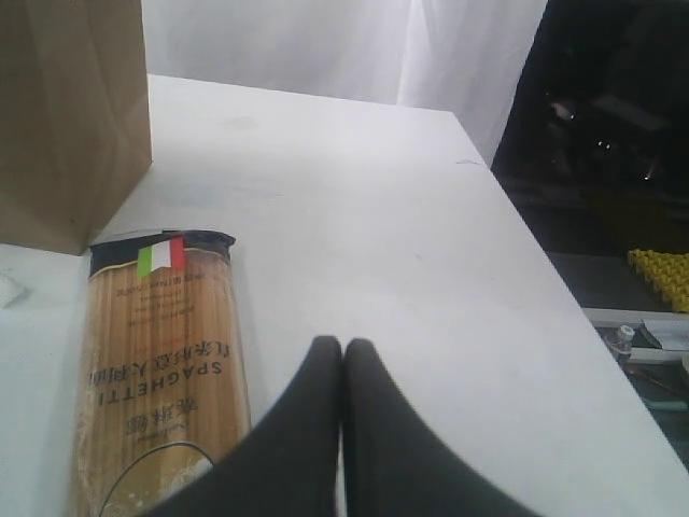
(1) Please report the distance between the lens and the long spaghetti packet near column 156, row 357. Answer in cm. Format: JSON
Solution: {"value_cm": 29.2}
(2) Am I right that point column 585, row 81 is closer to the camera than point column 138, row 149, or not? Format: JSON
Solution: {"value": false}
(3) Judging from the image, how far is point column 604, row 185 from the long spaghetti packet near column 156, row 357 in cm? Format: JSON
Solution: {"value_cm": 241.1}
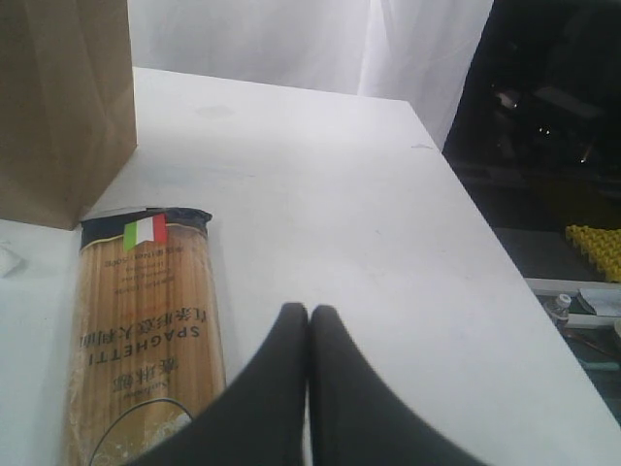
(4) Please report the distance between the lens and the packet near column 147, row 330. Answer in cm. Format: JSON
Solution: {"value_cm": 28.6}
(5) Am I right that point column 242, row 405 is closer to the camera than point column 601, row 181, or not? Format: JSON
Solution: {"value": true}
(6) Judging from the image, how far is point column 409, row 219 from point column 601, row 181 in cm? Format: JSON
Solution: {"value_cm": 224.2}
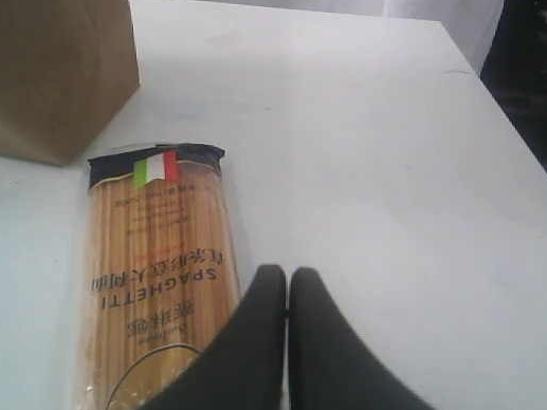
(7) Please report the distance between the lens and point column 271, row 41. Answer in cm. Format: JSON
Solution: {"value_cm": 59.9}
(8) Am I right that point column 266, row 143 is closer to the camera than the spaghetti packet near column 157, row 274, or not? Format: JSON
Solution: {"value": false}
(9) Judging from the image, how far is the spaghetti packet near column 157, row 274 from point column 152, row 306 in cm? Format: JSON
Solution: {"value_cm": 2.1}
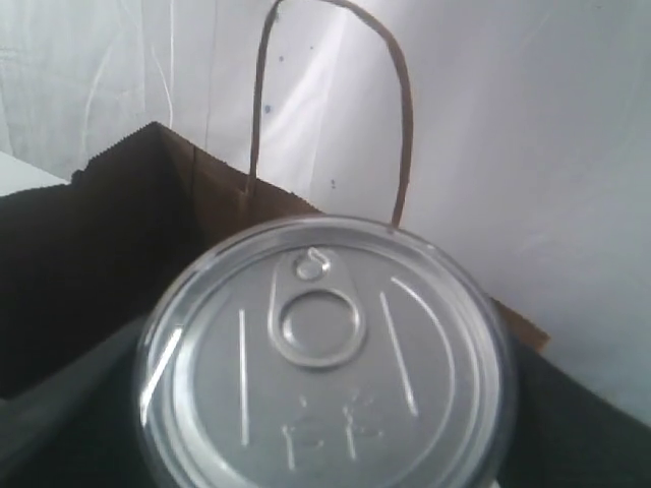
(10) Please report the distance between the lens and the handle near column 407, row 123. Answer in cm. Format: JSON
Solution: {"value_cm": 51.5}
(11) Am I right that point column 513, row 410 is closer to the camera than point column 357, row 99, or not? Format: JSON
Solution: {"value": true}
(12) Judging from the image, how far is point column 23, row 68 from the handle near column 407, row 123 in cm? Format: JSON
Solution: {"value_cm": 59.9}
